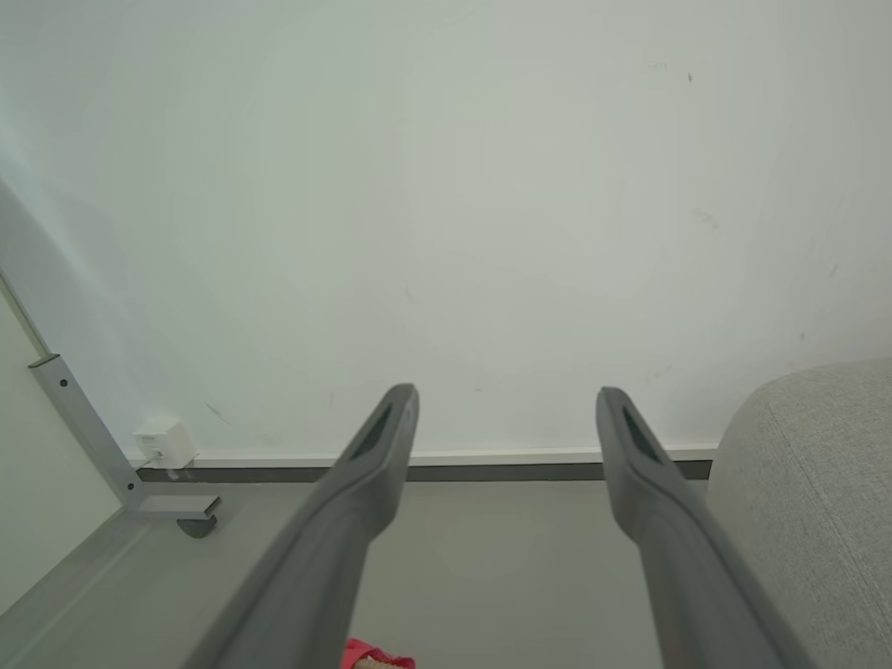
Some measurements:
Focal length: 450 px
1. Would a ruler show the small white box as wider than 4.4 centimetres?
Yes
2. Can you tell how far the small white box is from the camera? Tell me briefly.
Close to 90 centimetres.
